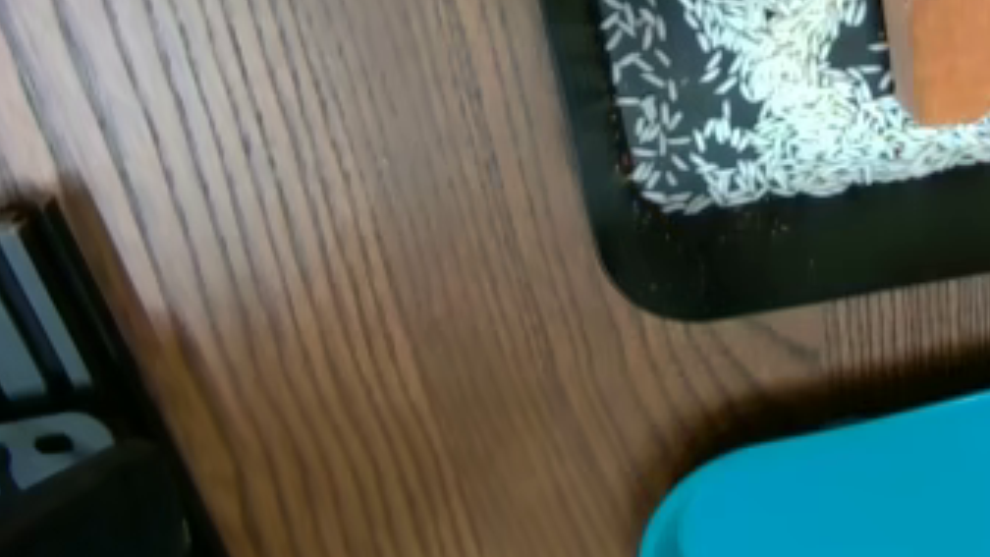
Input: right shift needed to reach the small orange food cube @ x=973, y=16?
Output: yes
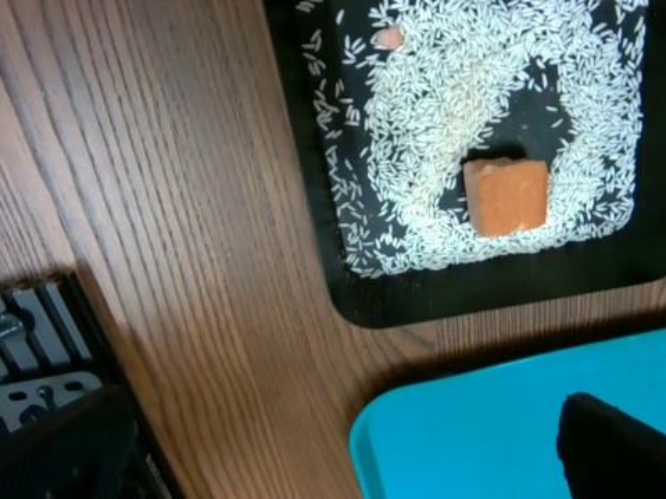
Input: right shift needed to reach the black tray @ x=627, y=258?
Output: yes
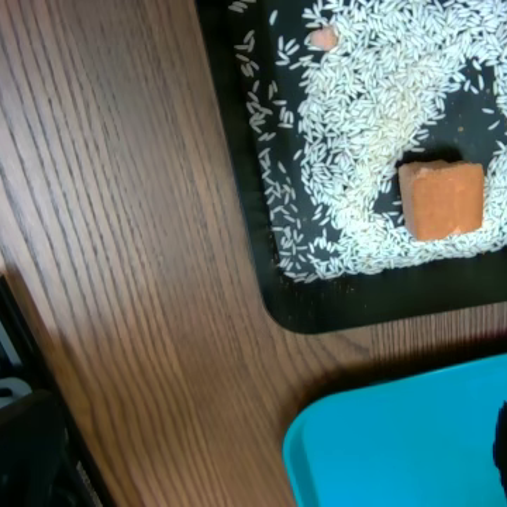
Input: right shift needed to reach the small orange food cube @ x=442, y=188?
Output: yes
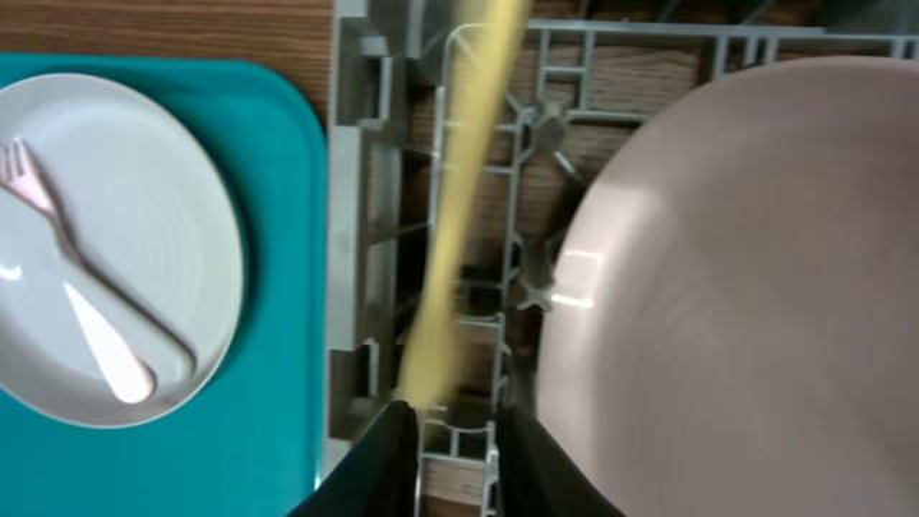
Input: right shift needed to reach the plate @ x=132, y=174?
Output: no
